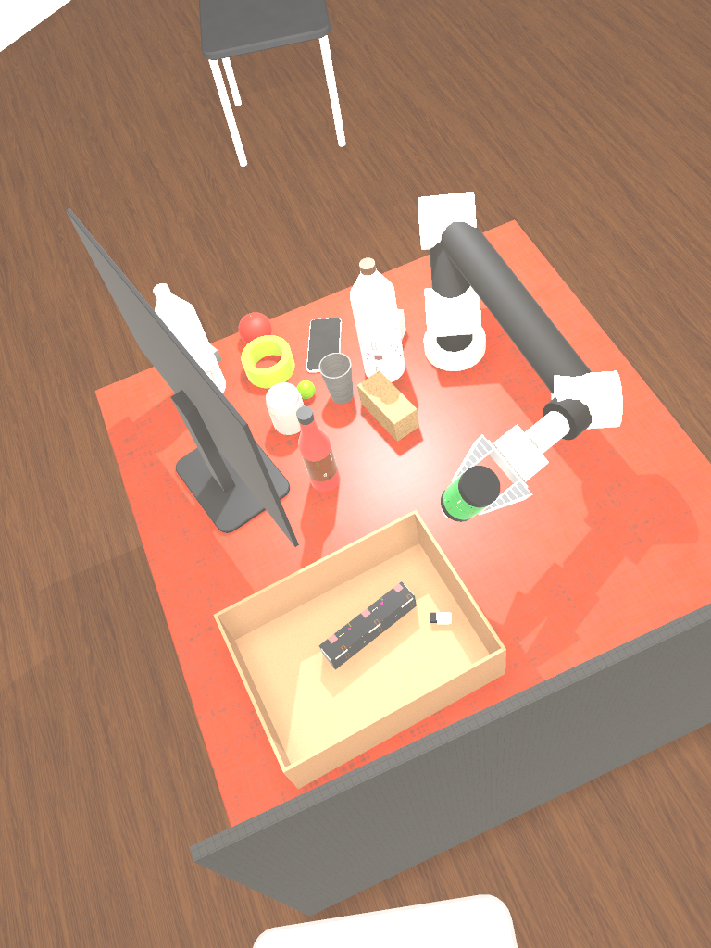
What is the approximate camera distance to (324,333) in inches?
75.60

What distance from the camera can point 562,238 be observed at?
2807 millimetres

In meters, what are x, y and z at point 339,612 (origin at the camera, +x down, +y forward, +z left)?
(0.255, 1.567, 0.030)

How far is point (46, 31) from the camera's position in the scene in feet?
12.870

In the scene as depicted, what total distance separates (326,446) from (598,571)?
1.796ft

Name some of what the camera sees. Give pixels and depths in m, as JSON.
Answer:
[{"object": "box", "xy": [388, 405], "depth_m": 1.722}, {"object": "plug", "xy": [441, 617], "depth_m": 1.519}]

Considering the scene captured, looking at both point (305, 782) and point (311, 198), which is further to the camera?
point (311, 198)

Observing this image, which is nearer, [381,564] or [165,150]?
[381,564]

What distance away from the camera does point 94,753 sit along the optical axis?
6.931 feet

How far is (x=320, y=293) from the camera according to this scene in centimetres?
282.6

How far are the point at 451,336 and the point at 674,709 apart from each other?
85.9 cm

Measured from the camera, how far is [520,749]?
1.383m

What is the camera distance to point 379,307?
64.43 inches

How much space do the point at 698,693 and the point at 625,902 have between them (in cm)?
51.9

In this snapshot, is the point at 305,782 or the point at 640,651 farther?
the point at 305,782

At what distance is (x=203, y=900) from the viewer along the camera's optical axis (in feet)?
6.243

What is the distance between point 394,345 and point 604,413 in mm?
468

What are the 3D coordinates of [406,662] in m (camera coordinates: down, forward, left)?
(0.332, 1.500, -0.090)
